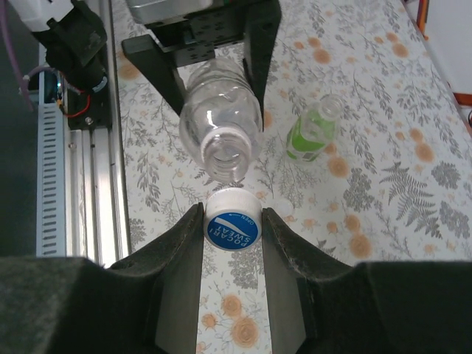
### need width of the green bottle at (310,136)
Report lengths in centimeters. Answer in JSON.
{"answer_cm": 6.1}

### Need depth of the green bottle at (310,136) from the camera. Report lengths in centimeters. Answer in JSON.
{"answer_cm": 43.7}

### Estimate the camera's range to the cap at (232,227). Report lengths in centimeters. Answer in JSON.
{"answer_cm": 13.9}

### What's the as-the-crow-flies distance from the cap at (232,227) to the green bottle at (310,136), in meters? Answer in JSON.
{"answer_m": 0.329}

